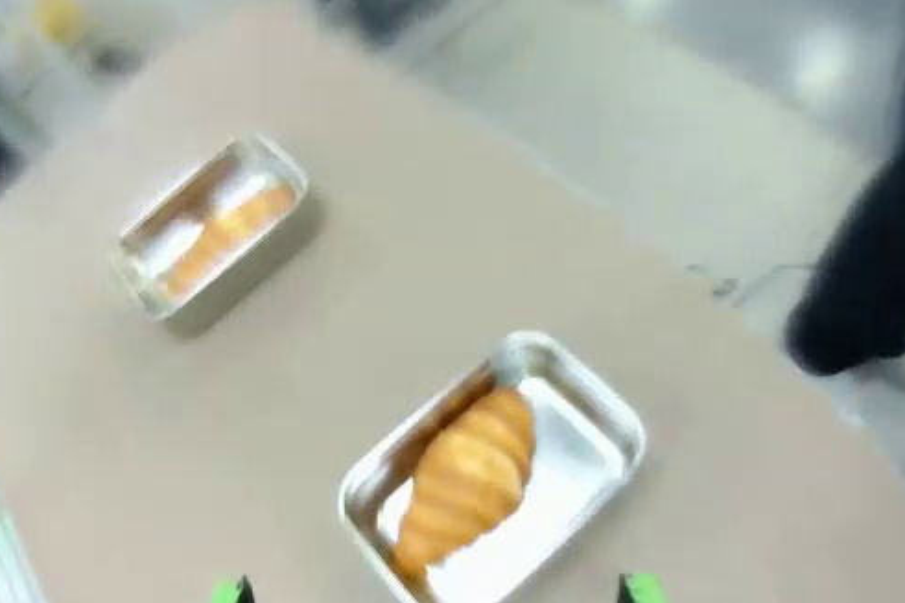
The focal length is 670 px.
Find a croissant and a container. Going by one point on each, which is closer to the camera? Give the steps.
Croissant: pixel (472, 472), depth ≈ 43.0 cm
Container: pixel (231, 220), depth ≈ 57.0 cm
Depths: 43.0 < 57.0
Closer to the camera: croissant
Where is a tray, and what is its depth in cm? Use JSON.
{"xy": [592, 439], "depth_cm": 45.8}
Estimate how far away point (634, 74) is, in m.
1.666
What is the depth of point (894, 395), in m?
1.161
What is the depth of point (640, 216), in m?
1.511
